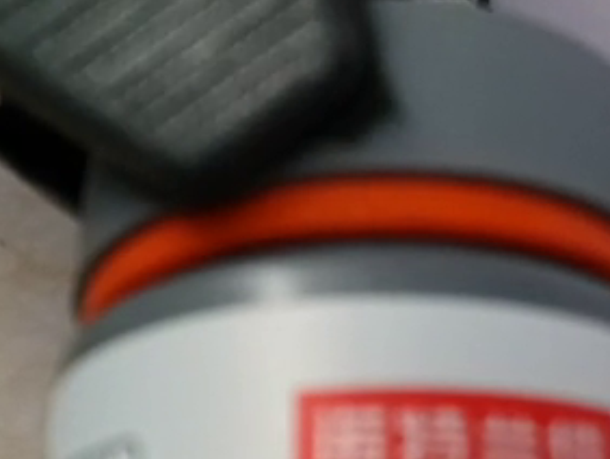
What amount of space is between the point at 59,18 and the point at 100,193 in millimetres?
14

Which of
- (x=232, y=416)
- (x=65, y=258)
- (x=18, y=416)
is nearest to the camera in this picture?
(x=232, y=416)

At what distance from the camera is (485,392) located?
0.200 ft

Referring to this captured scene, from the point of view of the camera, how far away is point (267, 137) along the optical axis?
0.069 metres

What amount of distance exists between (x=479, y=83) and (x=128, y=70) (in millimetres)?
23

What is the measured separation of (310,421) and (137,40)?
0.092ft

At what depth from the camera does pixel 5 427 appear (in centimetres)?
40.4

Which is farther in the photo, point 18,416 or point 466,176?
point 18,416

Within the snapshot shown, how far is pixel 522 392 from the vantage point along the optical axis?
0.062 meters

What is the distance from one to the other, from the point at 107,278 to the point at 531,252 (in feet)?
0.097

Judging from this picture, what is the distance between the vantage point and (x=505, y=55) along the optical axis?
0.076 m

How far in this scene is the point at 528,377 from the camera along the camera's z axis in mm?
62

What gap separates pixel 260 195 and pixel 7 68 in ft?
0.065

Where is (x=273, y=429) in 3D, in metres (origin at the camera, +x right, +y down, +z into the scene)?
(-0.002, 0.011, 0.060)

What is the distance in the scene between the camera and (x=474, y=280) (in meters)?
0.065

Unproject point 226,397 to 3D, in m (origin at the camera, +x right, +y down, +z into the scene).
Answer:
(-0.005, 0.010, 0.063)

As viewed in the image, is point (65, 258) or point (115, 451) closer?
point (115, 451)

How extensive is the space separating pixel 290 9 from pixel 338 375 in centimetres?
2.4

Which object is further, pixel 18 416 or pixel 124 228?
pixel 18 416

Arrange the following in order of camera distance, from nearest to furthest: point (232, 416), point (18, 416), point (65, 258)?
1. point (232, 416)
2. point (18, 416)
3. point (65, 258)

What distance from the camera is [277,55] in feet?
0.227

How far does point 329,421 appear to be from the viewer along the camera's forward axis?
0.197 feet

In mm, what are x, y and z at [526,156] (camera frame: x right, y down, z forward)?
(14, -5, 71)
